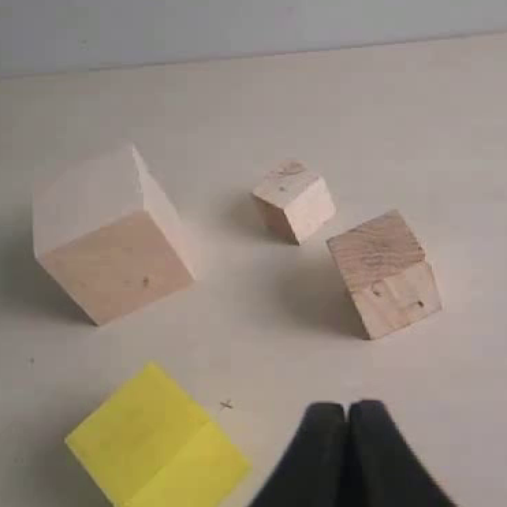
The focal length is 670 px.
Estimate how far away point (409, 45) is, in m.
0.626
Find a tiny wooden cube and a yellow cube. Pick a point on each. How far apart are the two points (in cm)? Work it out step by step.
Tiny wooden cube: at (387, 273), depth ≈ 38.3 cm
Yellow cube: at (151, 447), depth ≈ 33.7 cm
Gap across the image ≈ 14.9 cm
Depth gap = 38.3 − 33.7 = 4.6 cm
Distance = √(gap across the image² + depth gap²) = √(14.9² + 4.6²) = 15.6 cm
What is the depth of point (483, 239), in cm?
44.8
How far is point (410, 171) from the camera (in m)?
0.513
